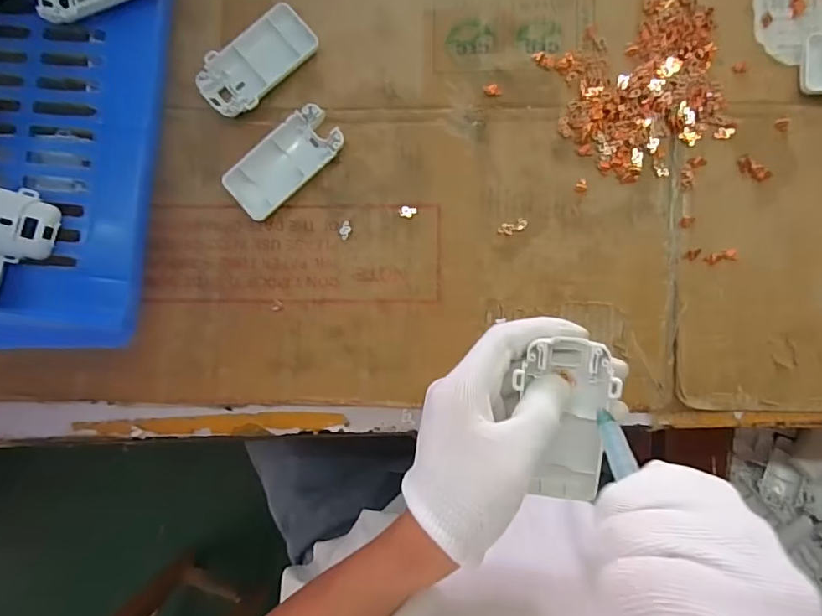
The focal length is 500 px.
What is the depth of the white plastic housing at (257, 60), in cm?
39.5
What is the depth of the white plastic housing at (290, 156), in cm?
39.5
